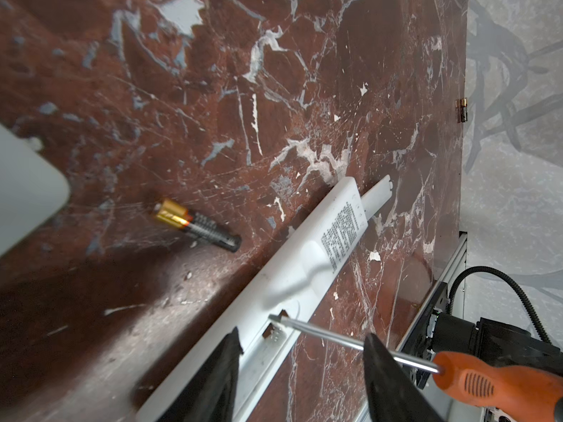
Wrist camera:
depth to pixel (445, 43) = 0.353 m
depth to pixel (35, 386) = 0.092 m
depth to pixel (121, 207) = 0.103 m
depth to pixel (275, 190) = 0.155 m
depth to pixel (40, 393) = 0.093 m
depth to pixel (306, 43) = 0.162 m
